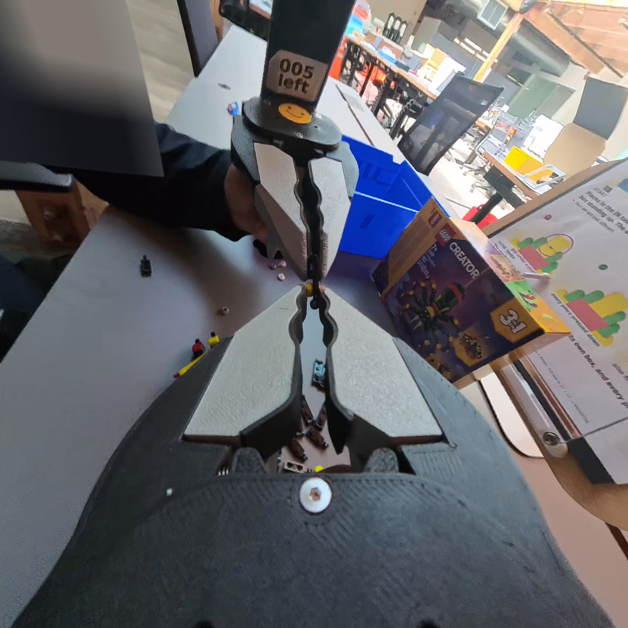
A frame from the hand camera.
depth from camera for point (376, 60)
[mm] 4291 mm
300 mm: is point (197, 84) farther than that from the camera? yep
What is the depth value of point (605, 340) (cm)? 25.7 cm
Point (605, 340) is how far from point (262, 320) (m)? 0.340 m
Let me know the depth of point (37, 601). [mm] 41 mm
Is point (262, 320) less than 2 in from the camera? nope
